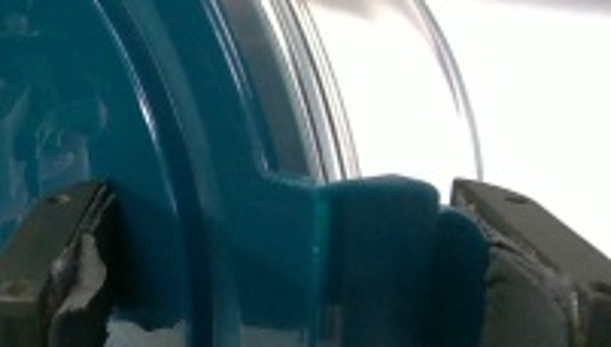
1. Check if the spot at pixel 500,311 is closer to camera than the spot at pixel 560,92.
yes
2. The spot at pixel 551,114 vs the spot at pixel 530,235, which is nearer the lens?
The spot at pixel 530,235, by the look of it.
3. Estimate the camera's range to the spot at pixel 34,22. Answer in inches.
Around 4.4 inches.
